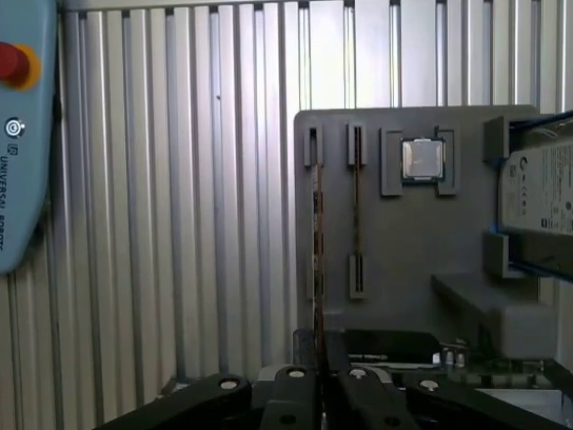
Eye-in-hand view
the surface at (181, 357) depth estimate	14.9 inches
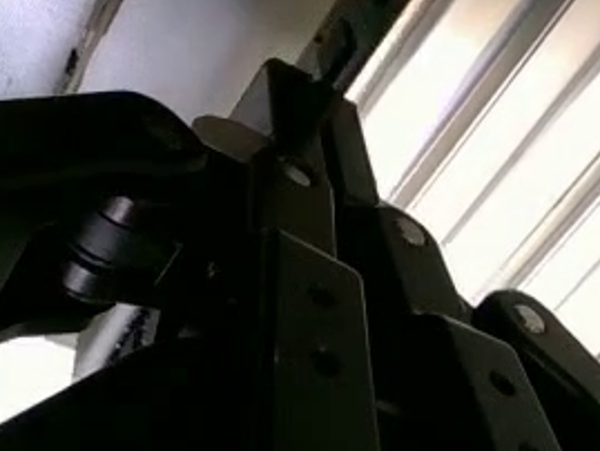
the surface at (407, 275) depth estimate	4.4 inches
